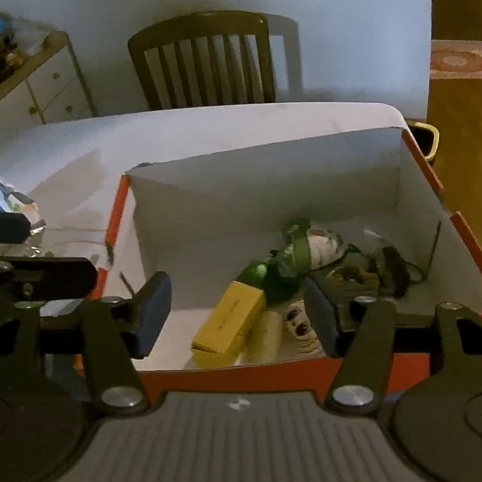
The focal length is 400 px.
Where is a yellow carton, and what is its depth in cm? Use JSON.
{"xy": [219, 340], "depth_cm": 30.2}
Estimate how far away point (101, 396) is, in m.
0.054
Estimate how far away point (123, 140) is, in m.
0.654
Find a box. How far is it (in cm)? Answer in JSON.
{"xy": [196, 218], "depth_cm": 41.5}
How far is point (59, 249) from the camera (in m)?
0.469
